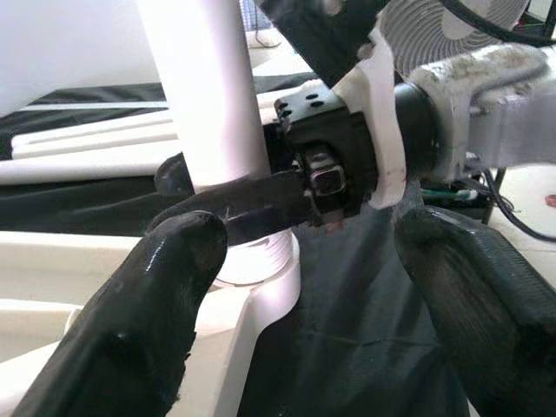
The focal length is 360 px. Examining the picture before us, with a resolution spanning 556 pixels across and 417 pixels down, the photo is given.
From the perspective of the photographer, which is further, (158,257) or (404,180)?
(404,180)

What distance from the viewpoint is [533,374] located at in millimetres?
57

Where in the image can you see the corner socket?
(260, 269)

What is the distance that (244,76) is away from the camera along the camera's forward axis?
145 mm

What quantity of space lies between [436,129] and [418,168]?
0.018 metres

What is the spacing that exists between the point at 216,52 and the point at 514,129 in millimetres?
129

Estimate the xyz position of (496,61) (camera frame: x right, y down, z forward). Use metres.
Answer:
(0.089, -0.061, 0.147)

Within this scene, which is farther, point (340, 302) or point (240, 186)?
point (340, 302)

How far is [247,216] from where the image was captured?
0.146 metres

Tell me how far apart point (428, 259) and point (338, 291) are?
14.5 centimetres

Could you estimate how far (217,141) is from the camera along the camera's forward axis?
5.82 inches

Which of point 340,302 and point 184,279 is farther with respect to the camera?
point 340,302

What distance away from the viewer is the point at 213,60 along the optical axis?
0.453 ft

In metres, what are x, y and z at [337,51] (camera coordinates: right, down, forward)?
(0.019, -0.056, 0.126)

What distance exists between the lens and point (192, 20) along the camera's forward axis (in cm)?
13.1

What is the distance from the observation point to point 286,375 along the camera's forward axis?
0.184m

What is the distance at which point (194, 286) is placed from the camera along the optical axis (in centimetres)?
7.9

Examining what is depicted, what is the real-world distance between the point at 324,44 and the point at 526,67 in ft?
0.290
